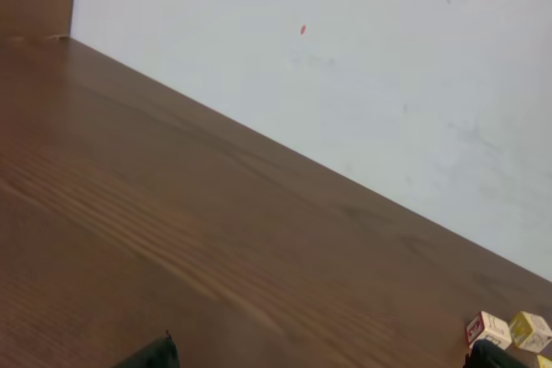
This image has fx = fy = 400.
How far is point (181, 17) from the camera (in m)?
0.588
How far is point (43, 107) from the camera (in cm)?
45.3
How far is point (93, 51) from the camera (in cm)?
64.5
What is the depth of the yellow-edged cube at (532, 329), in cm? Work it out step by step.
Real size ≈ 4.1 cm
Endpoints: (516, 344), (544, 319)
Apparent size = √((544 - 516)² + (344 - 319)²) = 38 px
Distance from the camera = focal length · real size / apparent size = 400 · 4.1 / 38 = 43.2 cm
